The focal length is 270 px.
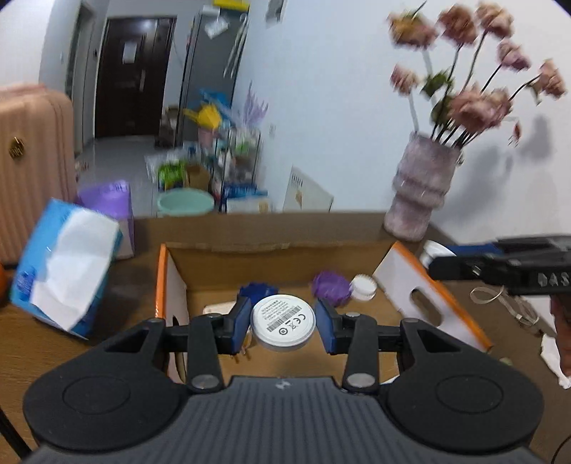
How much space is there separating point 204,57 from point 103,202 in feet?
8.52

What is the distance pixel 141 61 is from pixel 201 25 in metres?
1.89

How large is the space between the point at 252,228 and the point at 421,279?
29.4cm

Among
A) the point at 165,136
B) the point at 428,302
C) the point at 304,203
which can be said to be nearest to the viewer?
the point at 428,302

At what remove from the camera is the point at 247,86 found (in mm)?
2119

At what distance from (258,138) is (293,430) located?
1.99m

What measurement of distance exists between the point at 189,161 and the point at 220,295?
226.7 centimetres

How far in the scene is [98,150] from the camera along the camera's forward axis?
2.94m

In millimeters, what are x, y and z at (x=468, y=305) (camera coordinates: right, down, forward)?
(338, 124, 396)

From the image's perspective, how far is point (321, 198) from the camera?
124.9cm

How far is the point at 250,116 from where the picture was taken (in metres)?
2.04

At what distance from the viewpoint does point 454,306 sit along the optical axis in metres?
0.28

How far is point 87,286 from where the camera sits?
0.20 metres

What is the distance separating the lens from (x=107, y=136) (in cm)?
342.7

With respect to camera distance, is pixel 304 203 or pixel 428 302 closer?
pixel 428 302

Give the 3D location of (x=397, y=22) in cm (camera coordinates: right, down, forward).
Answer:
(14.4, -27.8, 23.6)

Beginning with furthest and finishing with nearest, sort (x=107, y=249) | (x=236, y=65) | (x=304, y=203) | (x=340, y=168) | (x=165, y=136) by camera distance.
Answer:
(x=165, y=136) → (x=236, y=65) → (x=304, y=203) → (x=340, y=168) → (x=107, y=249)

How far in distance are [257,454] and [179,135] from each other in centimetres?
303.6

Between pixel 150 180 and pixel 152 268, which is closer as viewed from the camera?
pixel 152 268

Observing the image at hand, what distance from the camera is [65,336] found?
0.20m

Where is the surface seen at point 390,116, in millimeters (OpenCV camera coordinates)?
(387, -445, 854)

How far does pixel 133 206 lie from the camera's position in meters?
1.91
